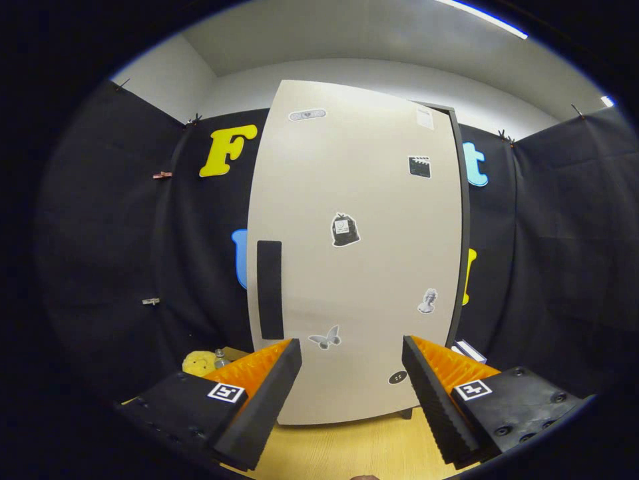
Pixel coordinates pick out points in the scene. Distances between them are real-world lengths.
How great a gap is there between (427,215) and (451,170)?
0.397 ft

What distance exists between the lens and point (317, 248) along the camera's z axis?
29.7cm

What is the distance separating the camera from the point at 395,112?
0.320 metres

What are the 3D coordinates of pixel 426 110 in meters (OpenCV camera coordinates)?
(0.203, -0.309, 0.330)

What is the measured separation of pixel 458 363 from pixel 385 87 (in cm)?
133.3

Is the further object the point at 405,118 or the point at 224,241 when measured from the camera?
the point at 224,241

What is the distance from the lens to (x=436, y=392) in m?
0.066

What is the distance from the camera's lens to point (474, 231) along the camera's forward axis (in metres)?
0.811

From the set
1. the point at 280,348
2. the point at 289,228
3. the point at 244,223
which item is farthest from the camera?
the point at 244,223

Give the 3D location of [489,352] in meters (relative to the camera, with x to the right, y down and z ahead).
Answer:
(0.907, 0.714, 0.769)

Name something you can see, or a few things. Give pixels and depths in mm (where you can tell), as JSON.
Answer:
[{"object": "soft yellow plush toy", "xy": [199, 363], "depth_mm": 508}, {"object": "shoe cabinet door", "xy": [354, 253], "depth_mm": 303}, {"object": "floor", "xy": [347, 450]}]

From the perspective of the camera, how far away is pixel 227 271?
0.859m

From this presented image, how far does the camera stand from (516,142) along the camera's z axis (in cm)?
73.7

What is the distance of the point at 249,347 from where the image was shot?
2.724 ft

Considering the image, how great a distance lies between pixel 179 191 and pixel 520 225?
173.2cm

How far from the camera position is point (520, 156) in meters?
0.729

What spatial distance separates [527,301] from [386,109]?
3.638ft

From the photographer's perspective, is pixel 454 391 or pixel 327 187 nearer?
pixel 454 391
